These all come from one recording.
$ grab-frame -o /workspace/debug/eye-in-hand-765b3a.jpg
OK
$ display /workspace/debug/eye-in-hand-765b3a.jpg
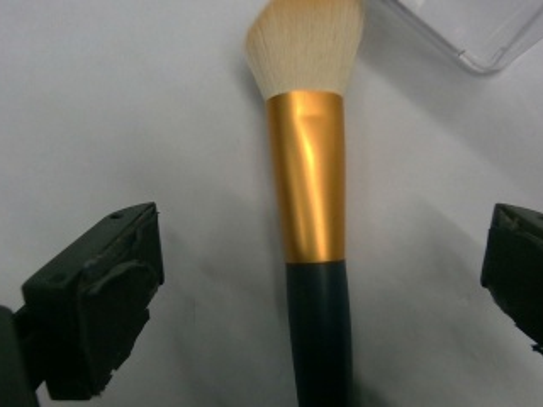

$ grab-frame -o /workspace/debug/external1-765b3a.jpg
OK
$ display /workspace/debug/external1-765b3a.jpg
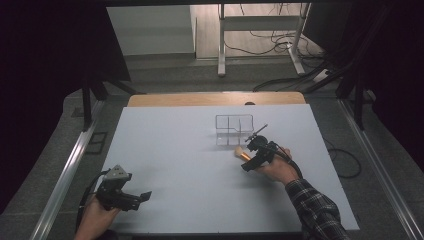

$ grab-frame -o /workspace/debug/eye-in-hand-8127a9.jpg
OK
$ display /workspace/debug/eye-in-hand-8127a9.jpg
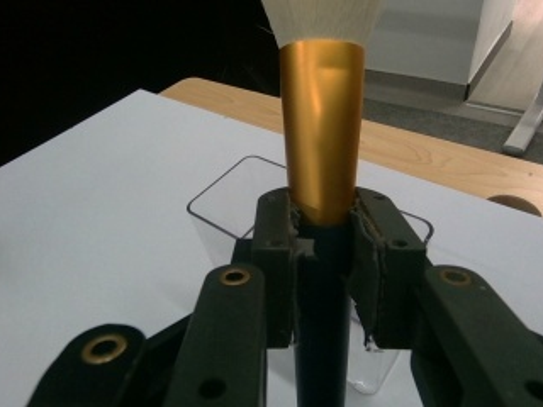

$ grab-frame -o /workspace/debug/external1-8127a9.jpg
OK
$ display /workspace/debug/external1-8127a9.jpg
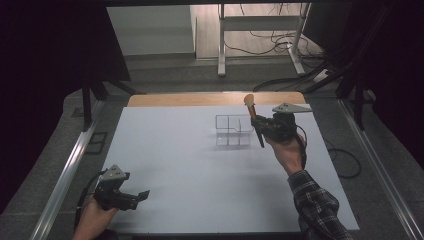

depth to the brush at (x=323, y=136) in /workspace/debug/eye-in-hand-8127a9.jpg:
8.3 centimetres.
